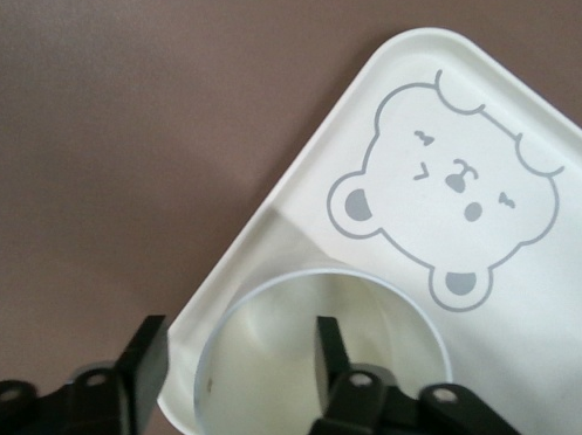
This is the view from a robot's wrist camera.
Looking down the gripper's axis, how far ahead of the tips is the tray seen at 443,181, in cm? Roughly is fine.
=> approximately 6 cm
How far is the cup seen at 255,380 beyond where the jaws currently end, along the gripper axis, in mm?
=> approximately 26 mm
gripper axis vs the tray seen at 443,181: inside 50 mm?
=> no
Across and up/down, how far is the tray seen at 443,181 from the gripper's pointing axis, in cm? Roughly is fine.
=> right: 9 cm / up: 6 cm
